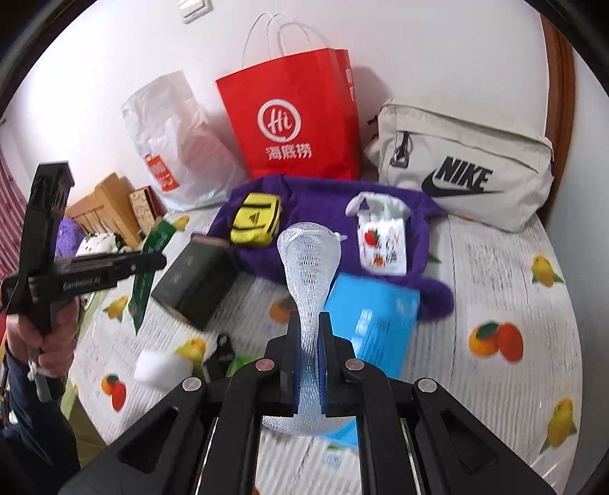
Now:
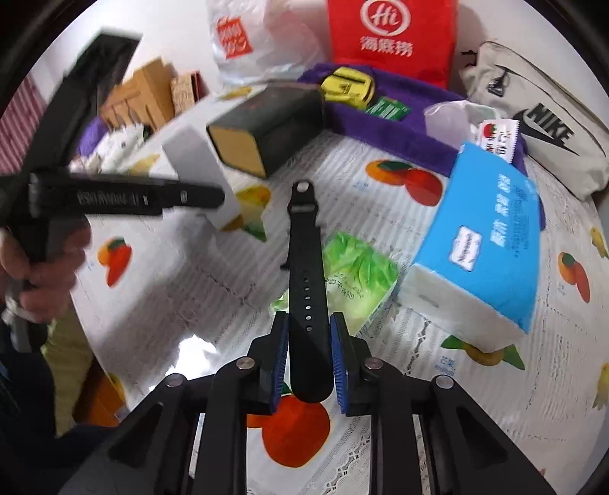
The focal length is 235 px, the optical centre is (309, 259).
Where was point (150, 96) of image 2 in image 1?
[113, 211]
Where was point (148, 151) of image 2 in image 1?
[119, 292]
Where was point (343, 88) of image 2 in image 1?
[252, 219]
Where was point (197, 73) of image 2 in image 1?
[149, 188]
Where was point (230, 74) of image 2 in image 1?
[170, 202]
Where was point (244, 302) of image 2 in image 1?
hidden
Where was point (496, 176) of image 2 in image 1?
[359, 313]
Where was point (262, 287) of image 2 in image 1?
hidden
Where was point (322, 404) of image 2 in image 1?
[253, 483]
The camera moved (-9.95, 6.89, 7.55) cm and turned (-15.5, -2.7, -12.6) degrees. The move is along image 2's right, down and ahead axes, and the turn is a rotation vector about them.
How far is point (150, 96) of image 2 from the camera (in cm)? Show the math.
In image 1: (113, 211)
Lens distortion: too large to triangulate
Depth ≈ 59.3 cm
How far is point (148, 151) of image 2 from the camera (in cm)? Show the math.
In image 1: (119, 292)
Lens distortion: too large to triangulate
Depth ≈ 31.9 cm
